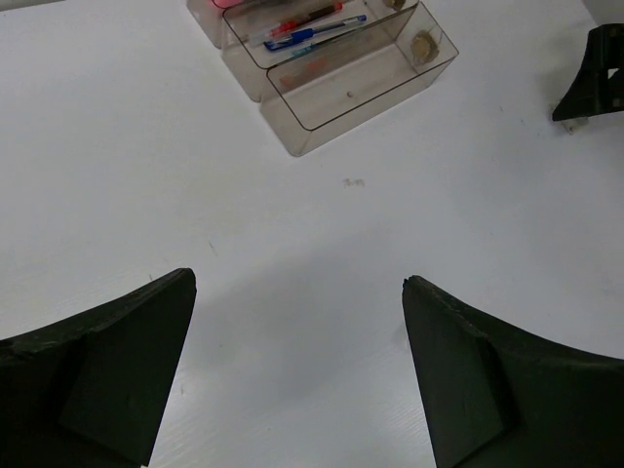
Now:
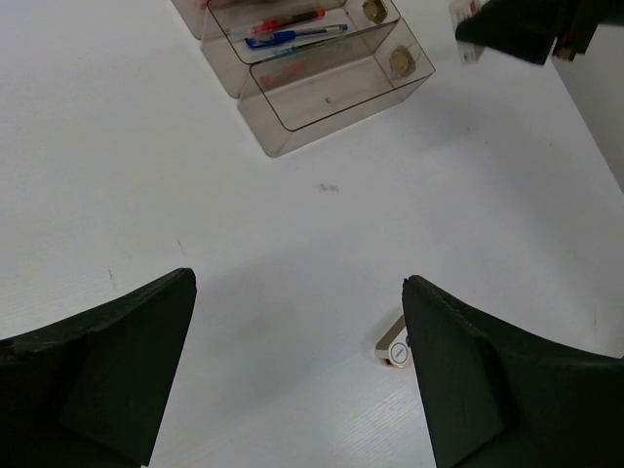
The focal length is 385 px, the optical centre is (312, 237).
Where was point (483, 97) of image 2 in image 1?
[516, 72]
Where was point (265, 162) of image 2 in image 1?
[289, 162]
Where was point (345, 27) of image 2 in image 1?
[364, 18]
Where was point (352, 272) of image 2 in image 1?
[381, 265]
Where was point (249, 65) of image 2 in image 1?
[266, 70]
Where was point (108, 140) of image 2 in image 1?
[142, 155]
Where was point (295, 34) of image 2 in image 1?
[313, 31]
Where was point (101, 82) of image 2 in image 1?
[133, 100]
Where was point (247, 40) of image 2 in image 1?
[265, 43]
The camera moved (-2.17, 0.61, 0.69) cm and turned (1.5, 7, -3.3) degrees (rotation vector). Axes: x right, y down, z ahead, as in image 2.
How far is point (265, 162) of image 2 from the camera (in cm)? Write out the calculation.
Match in image 1: (289, 162)
Lens distortion: small
Corrected for the turn = (289, 162) rotated by (-1.5, -7, 3.3) degrees = (246, 169)
Parallax in x = 246 - 265 = -19 px
Pixels from centre = 246 - 312 = -66 px
Depth = (focal length * move right - pixels from centre * move ahead) / parallax = (385 * (-2.17) - (-66) * 0.69) / (-19) = (-835.45 - (-45.54)) / (-19) = -789.91 / (-19) = 41.6 cm
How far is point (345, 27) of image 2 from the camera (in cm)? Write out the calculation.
Match in image 1: (364, 18)
Lens distortion: small
Corrected for the turn = (364, 18) rotated by (-1.5, -7, 3.3) degrees = (328, 35)
Parallax in x = 328 - 345 = -17 px
Pixels from centre = 328 - 312 = 16 px
Depth = (focal length * move right - pixels from centre * move ahead) / parallax = (385 * (-2.17) - 16 * 0.69) / (-17) = (-835.45 - 11.04) / (-17) = -846.49 / (-17) = 49.8 cm
